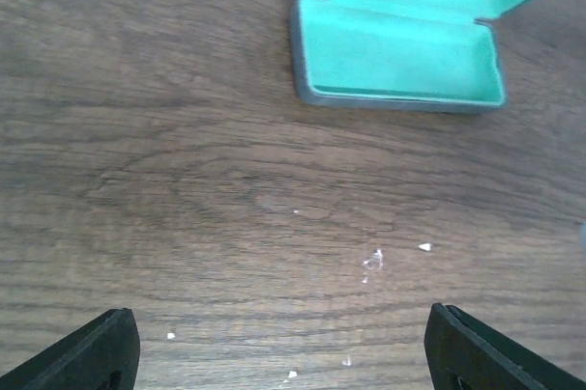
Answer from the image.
[request] Determine if the end effector, advanced 9 centimetres along its pointing direction, would still be short of the case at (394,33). Reply YES or NO.
[reply] YES
[request] How much lateral travel brings the tool tip in line with the case? (Unit: cm) Round it. Say it as you would aloud.
[reply] eight centimetres right
[request] To point directly at the case, which way does the arm need to shift in the wrist camera view, upward or downward?
[reply] up
